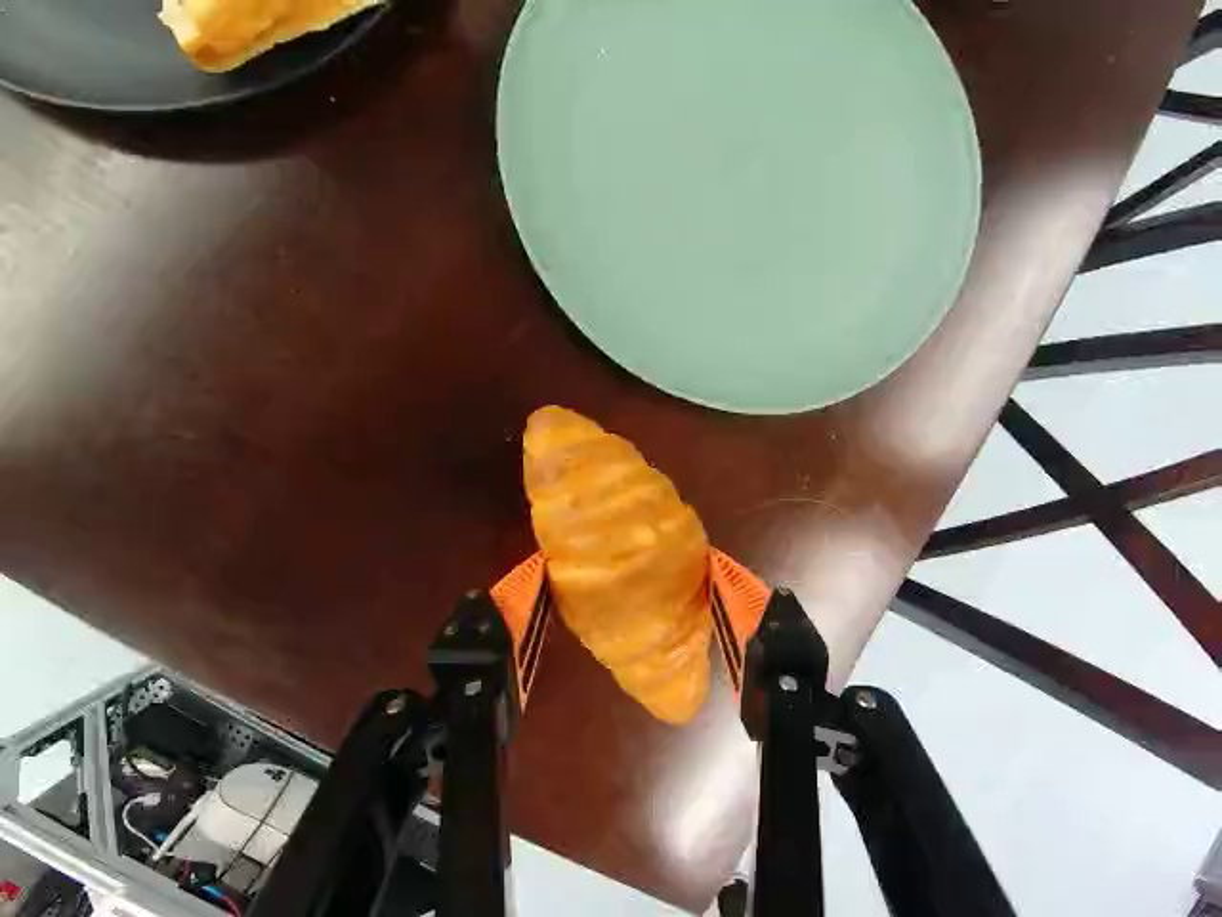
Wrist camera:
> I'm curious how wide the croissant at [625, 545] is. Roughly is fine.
The croissant at [625, 545] is roughly 6 cm across.
